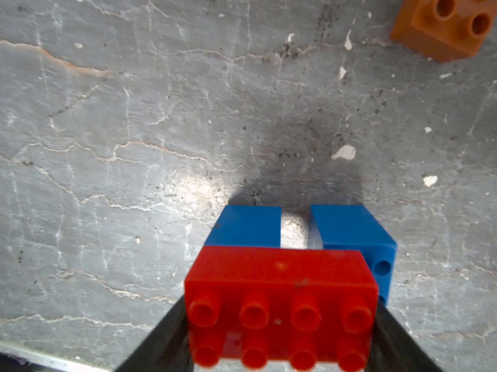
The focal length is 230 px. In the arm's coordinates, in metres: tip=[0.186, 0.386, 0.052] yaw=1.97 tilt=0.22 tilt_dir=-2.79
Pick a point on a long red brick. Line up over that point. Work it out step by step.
Long red brick: at (280, 283)
Where the gripper would land: (282, 299)
Gap right in the image ≈ -0.001 m
Gap up in the image ≈ 0.026 m
Image right, in the arm's axes = (cos(yaw), sin(yaw)) = (cos(1.97), sin(1.97)) = (-0.389, 0.921)
Image up, in the arm's axes = (-sin(yaw), cos(yaw)) = (-0.921, -0.389)
Move = gap right × image right + gap up × image up = -0.001 × (-0.389, 0.921) + 0.026 × (-0.921, -0.389) = (-0.024, -0.011) m
Goal = tip + move = (0.186, 0.386) + (-0.024, -0.011) = (0.162, 0.375) m
Length of the move = √((-0.024)² + (-0.011)²) = 0.026 m
Already lined up (within 0.02 m)? 0.026 ≥ 0.02, so no
